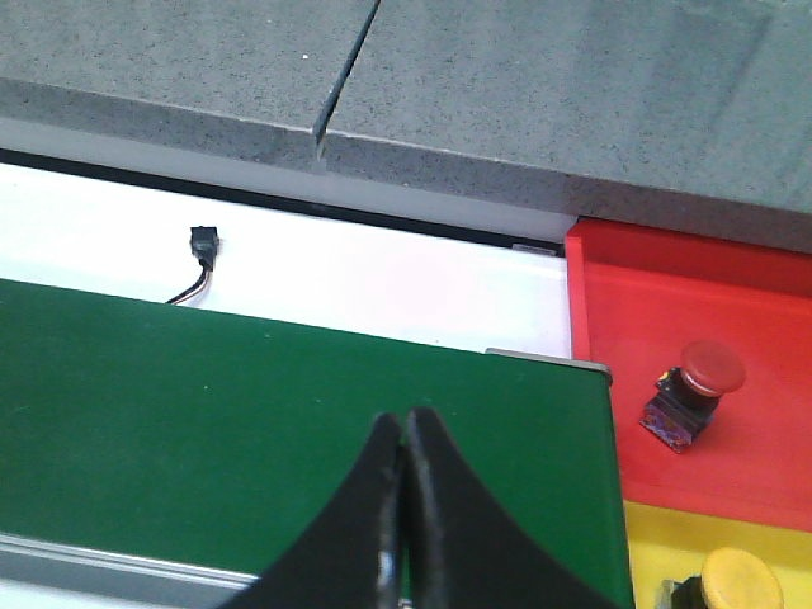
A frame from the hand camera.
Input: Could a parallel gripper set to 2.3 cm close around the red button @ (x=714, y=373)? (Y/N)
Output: N
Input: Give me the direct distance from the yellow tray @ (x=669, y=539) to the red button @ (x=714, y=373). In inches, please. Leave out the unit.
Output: 4.1
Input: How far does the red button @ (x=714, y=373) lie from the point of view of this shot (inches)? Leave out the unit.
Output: 15.0
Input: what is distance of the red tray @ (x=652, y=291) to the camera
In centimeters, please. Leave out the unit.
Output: 53.3
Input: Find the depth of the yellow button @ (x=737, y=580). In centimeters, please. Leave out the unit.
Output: 29.9
